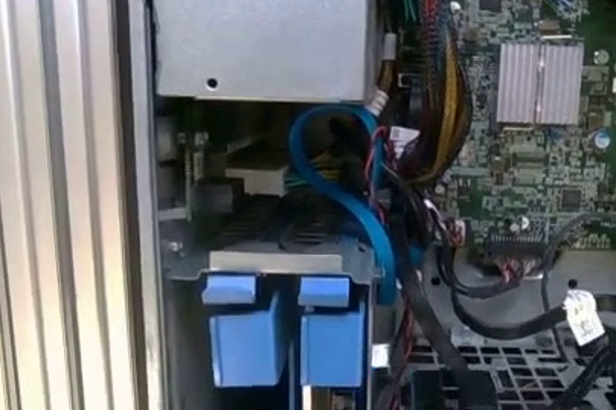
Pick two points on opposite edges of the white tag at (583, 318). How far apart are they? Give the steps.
Physical size ~ 2.1 cm
Endpoints: (575, 290), (590, 341)
Size in pixels = sqrt((590 - 575)**2 + (341 - 290)**2) = 53 px
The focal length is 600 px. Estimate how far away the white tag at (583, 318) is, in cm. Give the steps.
Distance from the camera = focal length * physical size / size in pixels = 600 * 2.1 / 53 = 23.8 cm
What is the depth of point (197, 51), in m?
0.18
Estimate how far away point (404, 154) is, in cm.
26.9
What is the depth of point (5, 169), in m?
0.35
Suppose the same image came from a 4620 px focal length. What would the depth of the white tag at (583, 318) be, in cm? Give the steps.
Distance from the camera = focal length * physical size / size in pixels = 4620 * 2.1 / 53 = 183.1 cm
